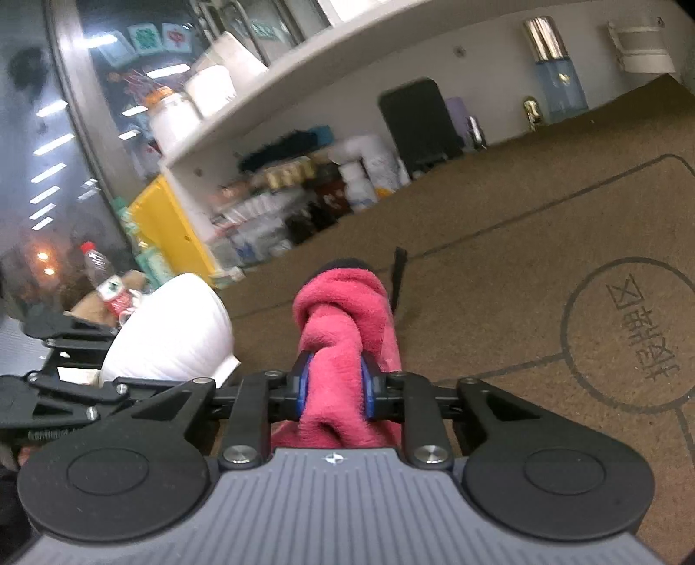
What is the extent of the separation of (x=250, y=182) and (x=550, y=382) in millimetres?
477

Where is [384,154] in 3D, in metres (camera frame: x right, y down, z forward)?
(0.060, -0.164, 0.384)

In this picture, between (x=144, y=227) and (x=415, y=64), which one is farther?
(x=144, y=227)

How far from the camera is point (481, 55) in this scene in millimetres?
306

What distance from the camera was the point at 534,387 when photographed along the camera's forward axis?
0.449ft

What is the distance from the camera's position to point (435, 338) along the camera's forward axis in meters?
0.20

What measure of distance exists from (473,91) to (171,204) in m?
0.48

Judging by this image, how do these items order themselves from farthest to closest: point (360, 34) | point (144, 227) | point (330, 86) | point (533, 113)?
point (144, 227), point (330, 86), point (533, 113), point (360, 34)

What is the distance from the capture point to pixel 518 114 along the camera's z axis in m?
0.32

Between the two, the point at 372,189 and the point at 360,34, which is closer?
the point at 360,34

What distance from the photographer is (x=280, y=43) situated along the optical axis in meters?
1.59

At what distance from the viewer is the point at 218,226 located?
491 millimetres

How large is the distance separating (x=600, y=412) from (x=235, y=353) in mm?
294

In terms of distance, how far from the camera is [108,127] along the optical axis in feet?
2.78

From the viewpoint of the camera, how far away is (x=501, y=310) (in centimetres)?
18.3

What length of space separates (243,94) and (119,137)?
0.95 meters

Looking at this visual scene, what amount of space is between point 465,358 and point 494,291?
5.3 cm

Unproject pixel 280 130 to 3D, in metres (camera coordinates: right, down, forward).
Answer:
(-0.096, -0.266, 0.507)

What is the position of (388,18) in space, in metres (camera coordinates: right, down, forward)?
(0.044, -0.230, 0.207)

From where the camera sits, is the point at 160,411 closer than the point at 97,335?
Yes

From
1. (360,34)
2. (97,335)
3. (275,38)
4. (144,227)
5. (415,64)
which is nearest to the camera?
(97,335)

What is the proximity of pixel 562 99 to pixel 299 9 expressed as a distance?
2.42 m

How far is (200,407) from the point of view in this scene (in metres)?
0.08
